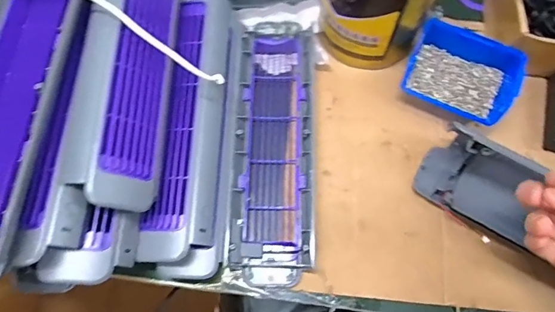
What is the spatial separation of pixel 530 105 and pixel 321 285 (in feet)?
1.00

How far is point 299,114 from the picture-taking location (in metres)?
0.44

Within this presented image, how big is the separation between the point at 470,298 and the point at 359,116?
0.21m

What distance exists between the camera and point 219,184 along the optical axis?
15.77 inches

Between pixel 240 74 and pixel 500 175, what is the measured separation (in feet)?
0.95

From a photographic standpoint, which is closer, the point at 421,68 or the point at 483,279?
the point at 483,279

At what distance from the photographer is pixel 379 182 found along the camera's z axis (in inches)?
17.07

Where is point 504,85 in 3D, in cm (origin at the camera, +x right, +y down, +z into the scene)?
(24.4, -7.6, 44.5)

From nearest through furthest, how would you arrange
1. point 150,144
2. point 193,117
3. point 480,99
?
point 150,144
point 193,117
point 480,99

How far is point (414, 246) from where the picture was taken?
0.41 m

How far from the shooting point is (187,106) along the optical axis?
1.328 ft

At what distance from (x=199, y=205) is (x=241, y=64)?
0.541 feet

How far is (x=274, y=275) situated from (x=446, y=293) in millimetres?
167

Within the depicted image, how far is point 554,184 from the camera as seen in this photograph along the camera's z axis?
316mm

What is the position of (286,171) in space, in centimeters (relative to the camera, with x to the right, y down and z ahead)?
(0.9, 1.6, 43.1)

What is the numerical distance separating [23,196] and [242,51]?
0.850 feet

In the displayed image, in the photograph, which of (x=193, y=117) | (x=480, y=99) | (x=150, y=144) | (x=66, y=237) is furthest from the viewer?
(x=480, y=99)

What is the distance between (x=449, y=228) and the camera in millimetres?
414

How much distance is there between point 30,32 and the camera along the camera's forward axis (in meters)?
0.39

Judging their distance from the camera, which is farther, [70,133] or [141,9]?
[141,9]

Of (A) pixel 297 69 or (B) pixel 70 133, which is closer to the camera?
(B) pixel 70 133

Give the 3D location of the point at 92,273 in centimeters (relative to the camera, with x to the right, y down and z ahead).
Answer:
(-15.1, 9.6, 33.8)

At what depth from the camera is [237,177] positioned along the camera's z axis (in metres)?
0.42
